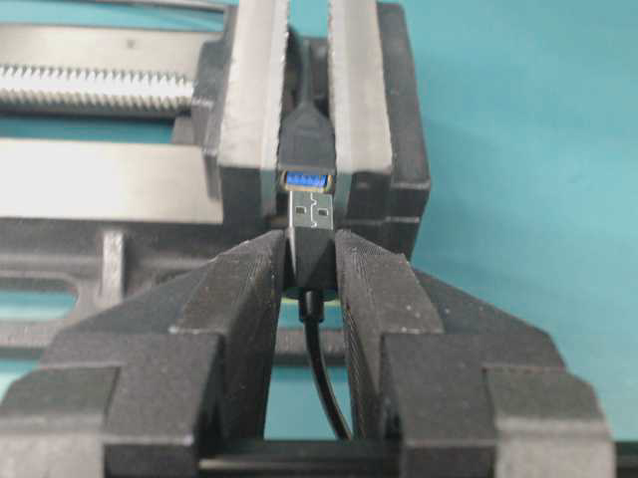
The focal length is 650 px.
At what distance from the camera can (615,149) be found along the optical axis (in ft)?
0.96

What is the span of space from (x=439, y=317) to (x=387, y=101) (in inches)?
5.49

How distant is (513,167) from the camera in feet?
0.92

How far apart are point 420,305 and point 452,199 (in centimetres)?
17.2

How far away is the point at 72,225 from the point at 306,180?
0.255 ft

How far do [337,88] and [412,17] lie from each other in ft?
0.53

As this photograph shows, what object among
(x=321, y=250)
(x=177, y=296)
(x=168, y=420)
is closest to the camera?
(x=168, y=420)

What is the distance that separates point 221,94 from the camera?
210 mm

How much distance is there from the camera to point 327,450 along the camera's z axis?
2.98 inches

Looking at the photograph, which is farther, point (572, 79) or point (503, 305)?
point (572, 79)

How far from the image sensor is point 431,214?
25.8 centimetres

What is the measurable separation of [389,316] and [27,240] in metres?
0.16

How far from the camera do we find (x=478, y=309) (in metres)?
0.10

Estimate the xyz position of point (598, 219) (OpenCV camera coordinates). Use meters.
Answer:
(0.114, -0.011, 0.260)

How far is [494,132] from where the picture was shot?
295 mm

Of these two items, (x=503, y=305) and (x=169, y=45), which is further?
(x=169, y=45)

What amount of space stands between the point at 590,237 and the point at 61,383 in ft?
0.74

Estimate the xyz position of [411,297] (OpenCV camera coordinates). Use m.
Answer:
(0.015, 0.008, 0.103)

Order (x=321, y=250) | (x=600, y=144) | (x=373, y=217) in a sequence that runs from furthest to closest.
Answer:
(x=600, y=144)
(x=373, y=217)
(x=321, y=250)

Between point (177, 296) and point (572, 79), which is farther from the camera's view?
point (572, 79)

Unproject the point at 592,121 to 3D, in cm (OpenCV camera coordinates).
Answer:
(13.1, -5.9, 30.4)

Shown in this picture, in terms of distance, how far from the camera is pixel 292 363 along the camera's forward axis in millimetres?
208

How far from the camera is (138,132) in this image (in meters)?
0.27
